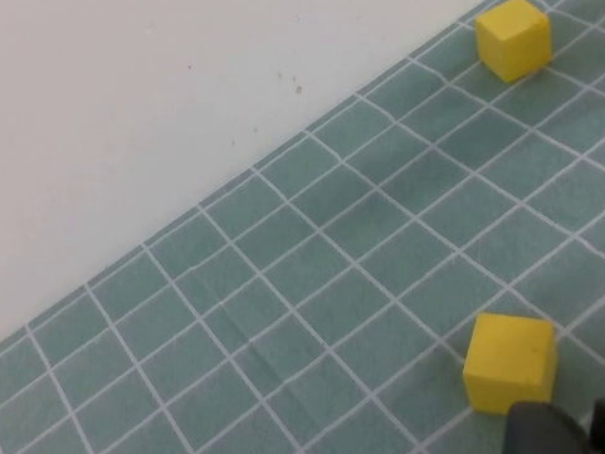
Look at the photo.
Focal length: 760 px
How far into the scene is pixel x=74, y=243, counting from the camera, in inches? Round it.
20 inches
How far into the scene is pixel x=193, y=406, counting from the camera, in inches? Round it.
17 inches
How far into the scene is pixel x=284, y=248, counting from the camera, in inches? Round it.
20 inches
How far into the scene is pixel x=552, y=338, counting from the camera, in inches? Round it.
14 inches
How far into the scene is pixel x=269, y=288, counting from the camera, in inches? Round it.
19 inches
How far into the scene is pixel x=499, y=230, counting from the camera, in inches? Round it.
18 inches
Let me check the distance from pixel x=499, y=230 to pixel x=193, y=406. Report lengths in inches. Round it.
8 inches
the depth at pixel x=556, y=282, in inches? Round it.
16 inches
